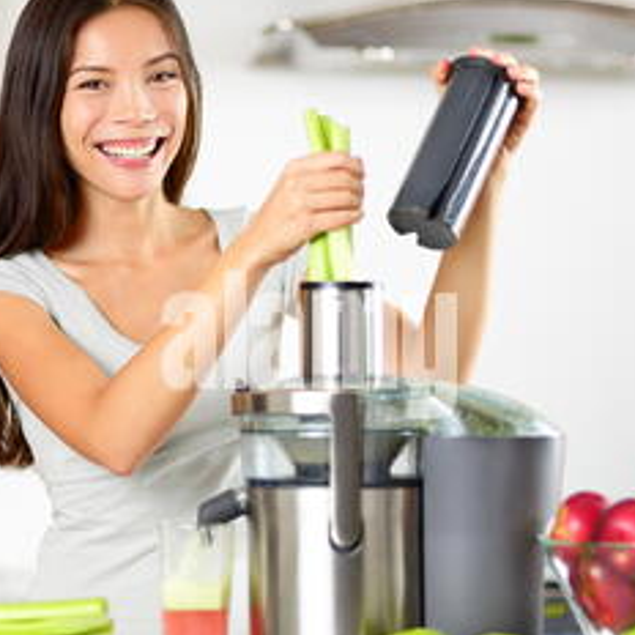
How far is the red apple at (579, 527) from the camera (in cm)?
239.6
